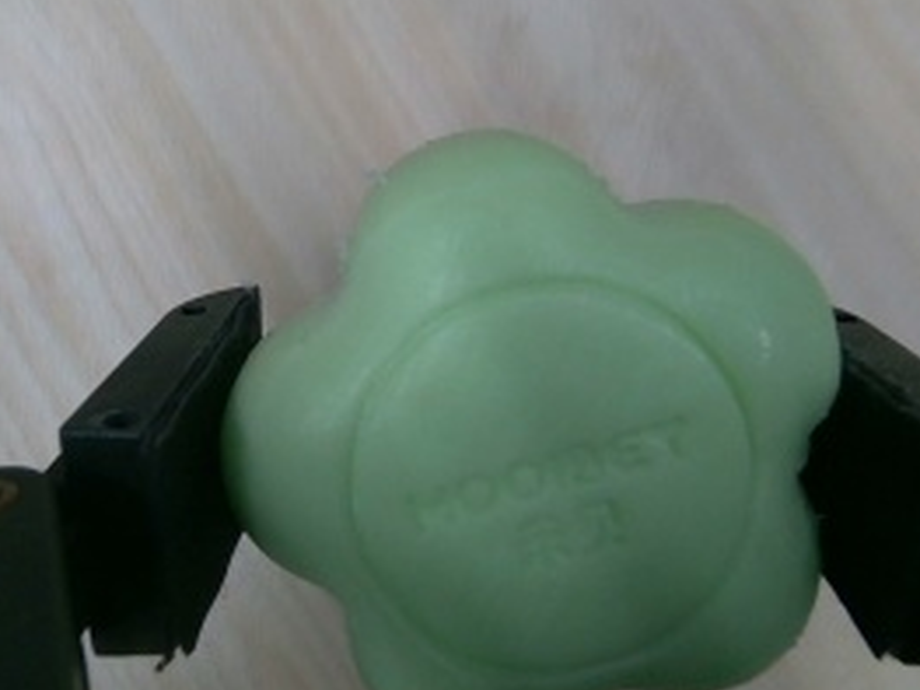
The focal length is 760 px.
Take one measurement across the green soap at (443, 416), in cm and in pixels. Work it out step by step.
Real size ≈ 6.0 cm
Edge pixels: (229, 416), (820, 416)
Apparent size = 820 - 229 = 591 px
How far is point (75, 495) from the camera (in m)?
0.067
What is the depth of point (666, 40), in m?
0.135
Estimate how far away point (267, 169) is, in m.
0.132
